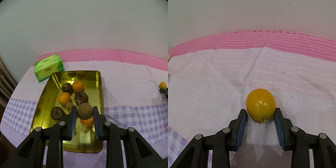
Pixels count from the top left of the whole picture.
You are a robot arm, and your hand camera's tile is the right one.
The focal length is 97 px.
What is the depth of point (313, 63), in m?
0.184
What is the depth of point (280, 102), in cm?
13.0
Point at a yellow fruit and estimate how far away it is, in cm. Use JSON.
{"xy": [261, 106], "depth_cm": 10.2}
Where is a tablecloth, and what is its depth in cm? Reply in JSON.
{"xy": [308, 90], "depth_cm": 14.1}
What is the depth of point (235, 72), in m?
0.175
